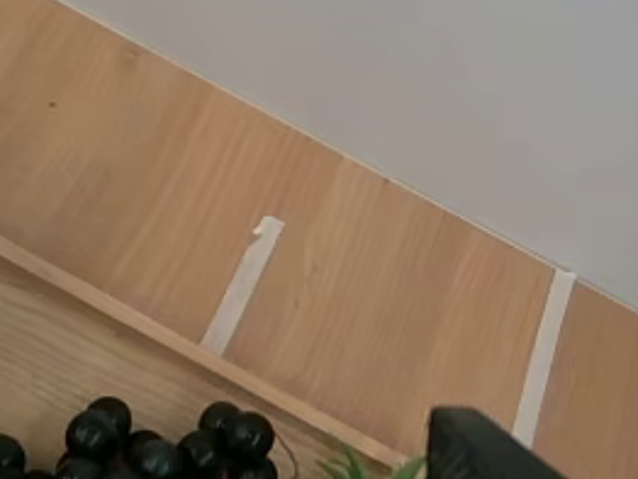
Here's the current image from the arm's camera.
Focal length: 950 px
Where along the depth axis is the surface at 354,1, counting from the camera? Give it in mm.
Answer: 432 mm
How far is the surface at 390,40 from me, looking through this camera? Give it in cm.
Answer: 44.4 cm
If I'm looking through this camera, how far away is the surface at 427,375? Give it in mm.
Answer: 493 mm
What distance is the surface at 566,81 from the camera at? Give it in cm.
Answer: 42.5 cm
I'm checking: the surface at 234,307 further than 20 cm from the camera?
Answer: yes
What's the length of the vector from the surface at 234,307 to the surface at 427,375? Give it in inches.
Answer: 4.2 in
